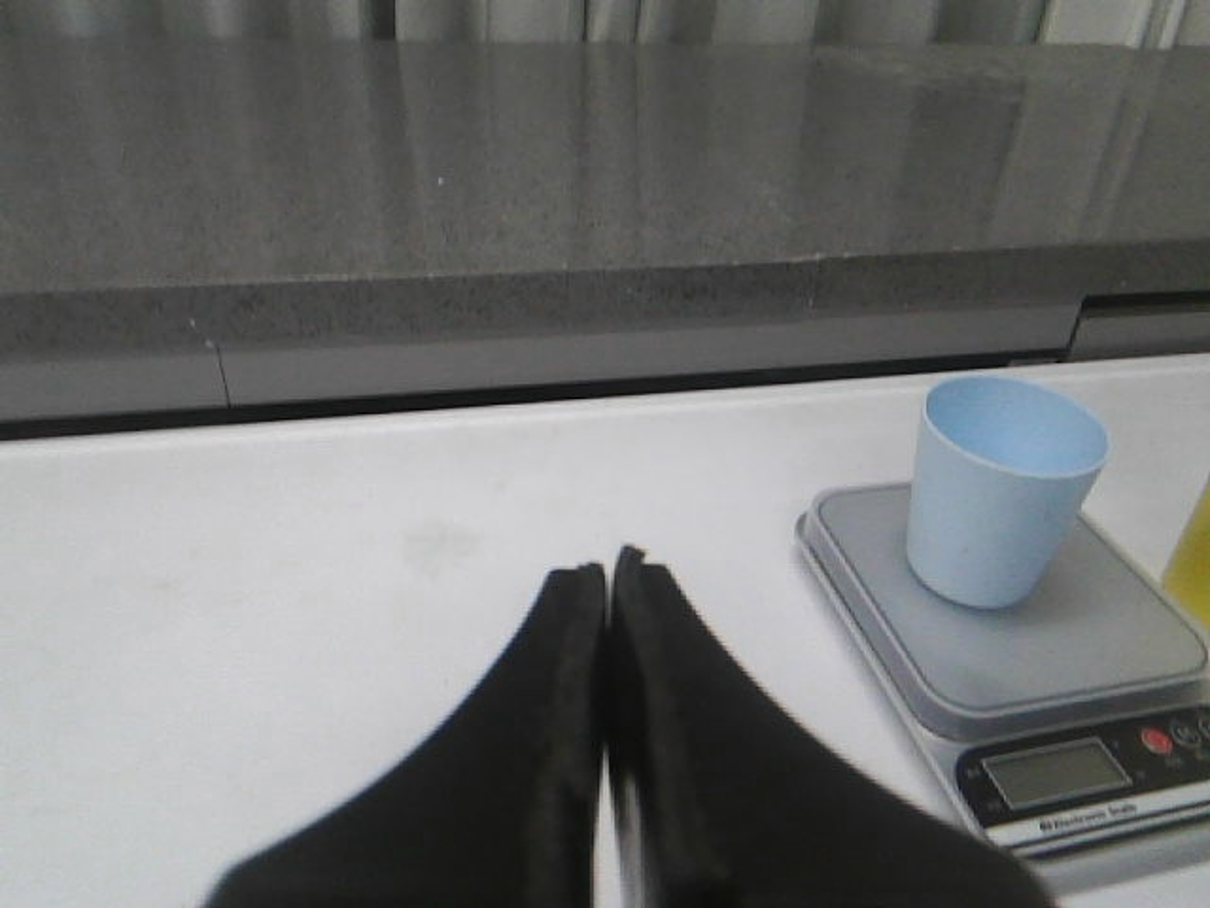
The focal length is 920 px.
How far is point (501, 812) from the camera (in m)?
0.065
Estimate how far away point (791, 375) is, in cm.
65.5
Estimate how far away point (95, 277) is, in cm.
52.7
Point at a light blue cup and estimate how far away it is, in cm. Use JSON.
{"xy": [985, 417], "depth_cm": 42.0}
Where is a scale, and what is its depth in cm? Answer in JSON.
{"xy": [1055, 710], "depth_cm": 37.3}
